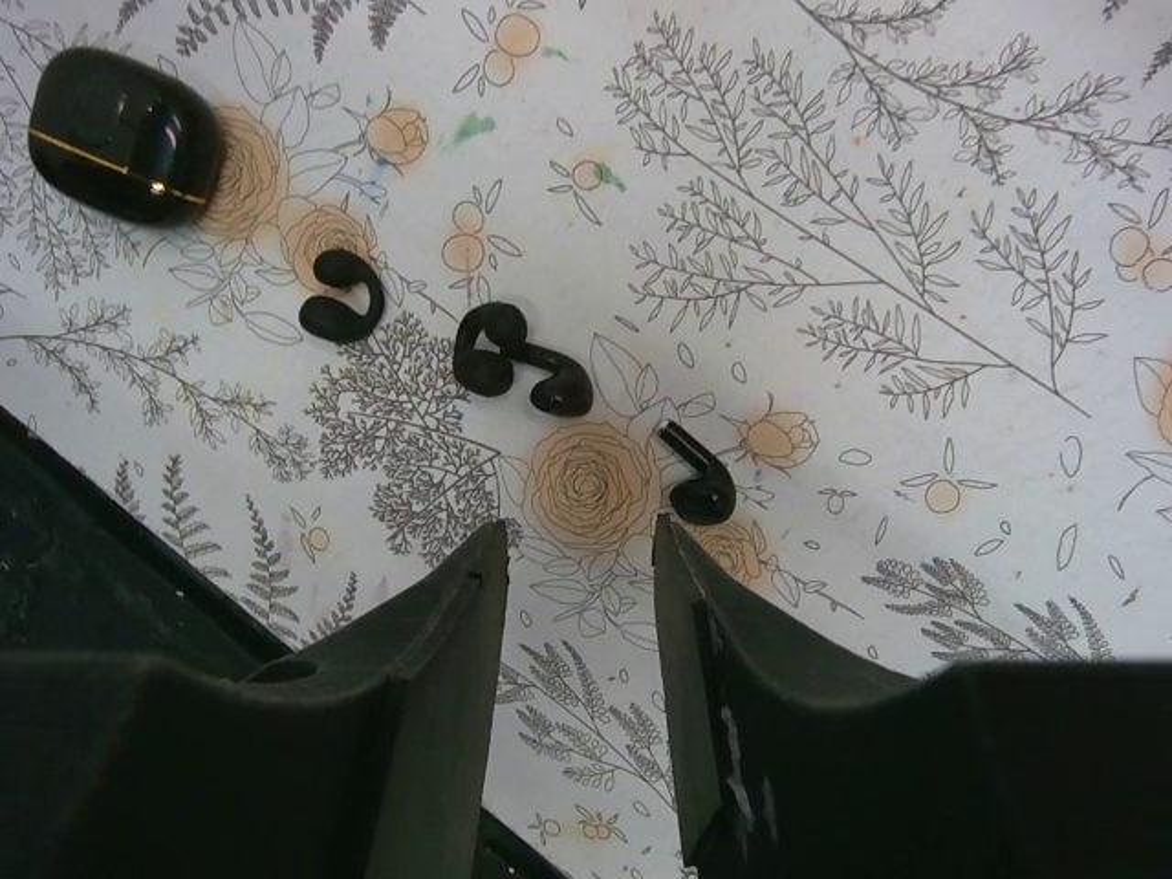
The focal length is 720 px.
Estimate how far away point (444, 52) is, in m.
0.202
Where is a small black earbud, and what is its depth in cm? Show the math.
Position in the image: (326, 319)
Opposite edges: (332, 341), (357, 257)
Size in pixels = √((357 − 332)² + (341 − 257)²) = 88 px
Real size ≈ 2.6 cm
Distance = focal length × real size ÷ size in pixels = 720 × 2.6 ÷ 88 = 21.3 cm
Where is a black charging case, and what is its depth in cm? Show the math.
Position in the image: (123, 138)
Opposite edges: (97, 207), (153, 67)
Size in pixels = √((153 − 97)² + (207 − 67)²) = 151 px
Real size ≈ 4.3 cm
Distance = focal length × real size ÷ size in pixels = 720 × 4.3 ÷ 151 = 20.5 cm
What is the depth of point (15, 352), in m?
0.241
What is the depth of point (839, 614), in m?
0.206
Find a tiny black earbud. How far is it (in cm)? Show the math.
Position in the image: (563, 394)
Opposite edges: (457, 339), (586, 375)
Size in pixels = √((586 − 457)² + (375 − 339)²) = 134 px
Real size ≈ 4.0 cm
Distance = focal length × real size ÷ size in pixels = 720 × 4.0 ÷ 134 = 21.5 cm
